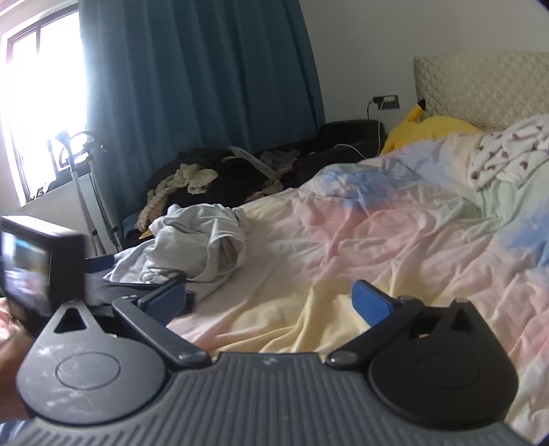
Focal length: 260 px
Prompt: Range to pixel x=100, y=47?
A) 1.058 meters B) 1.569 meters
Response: A) 1.058 meters

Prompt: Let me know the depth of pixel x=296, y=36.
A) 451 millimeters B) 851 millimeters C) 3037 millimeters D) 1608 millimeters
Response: D) 1608 millimeters

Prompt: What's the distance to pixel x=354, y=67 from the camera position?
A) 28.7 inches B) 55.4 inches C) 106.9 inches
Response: B) 55.4 inches

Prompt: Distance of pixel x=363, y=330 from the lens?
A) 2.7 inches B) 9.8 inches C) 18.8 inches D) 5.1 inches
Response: B) 9.8 inches

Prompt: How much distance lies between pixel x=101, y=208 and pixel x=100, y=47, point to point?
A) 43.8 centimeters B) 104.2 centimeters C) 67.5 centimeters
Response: B) 104.2 centimeters

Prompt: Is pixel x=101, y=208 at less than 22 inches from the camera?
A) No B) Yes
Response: A) No

